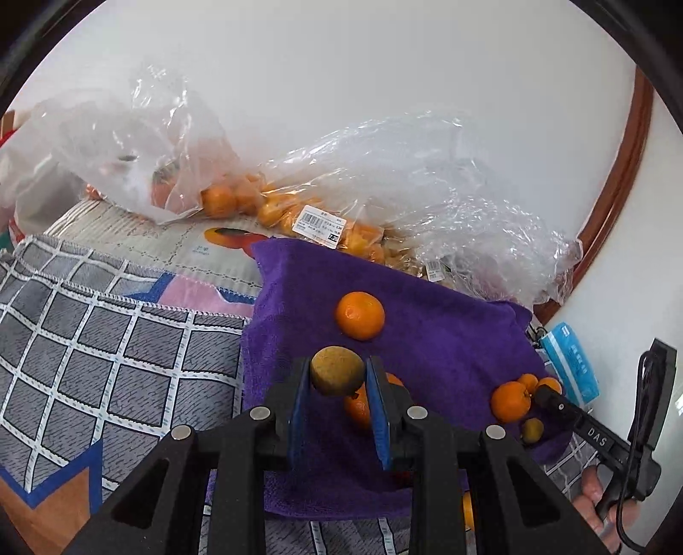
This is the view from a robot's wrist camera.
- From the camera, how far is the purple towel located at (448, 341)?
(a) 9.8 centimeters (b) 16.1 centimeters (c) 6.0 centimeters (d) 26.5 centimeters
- d
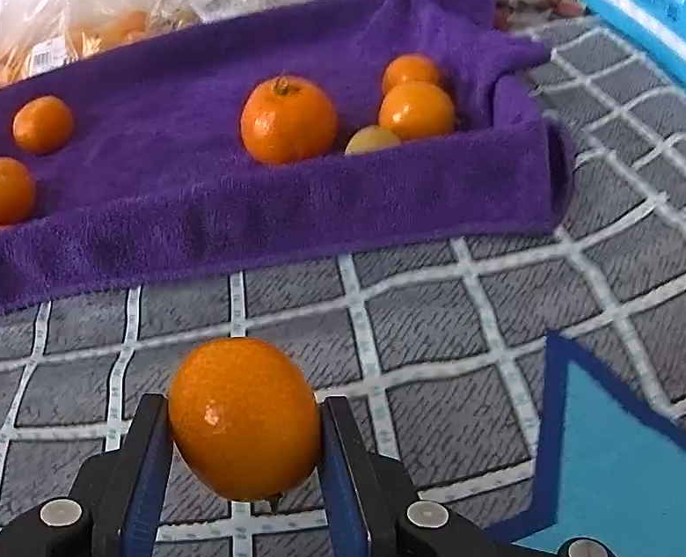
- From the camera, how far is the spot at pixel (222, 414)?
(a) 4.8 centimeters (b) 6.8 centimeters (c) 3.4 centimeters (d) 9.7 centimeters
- d
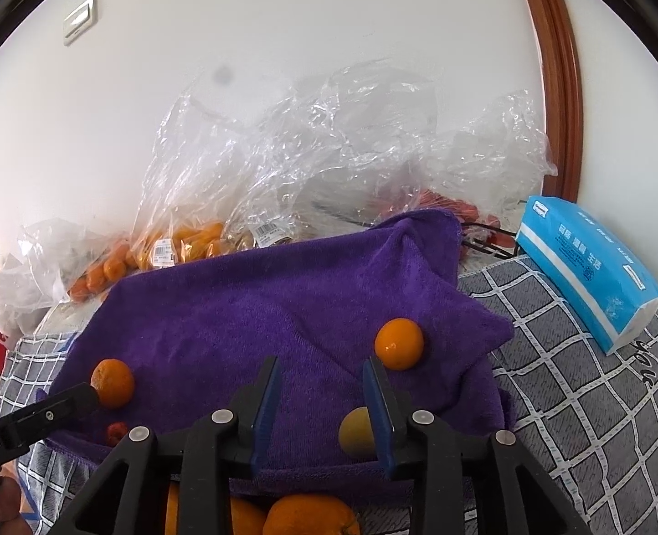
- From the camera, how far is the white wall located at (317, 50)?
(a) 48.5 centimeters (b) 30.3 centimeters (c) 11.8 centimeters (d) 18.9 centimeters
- b
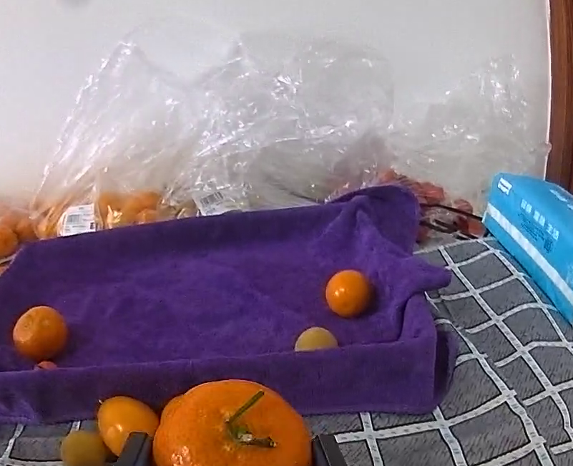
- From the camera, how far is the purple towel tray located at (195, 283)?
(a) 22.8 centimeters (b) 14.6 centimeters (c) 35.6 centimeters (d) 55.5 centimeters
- c
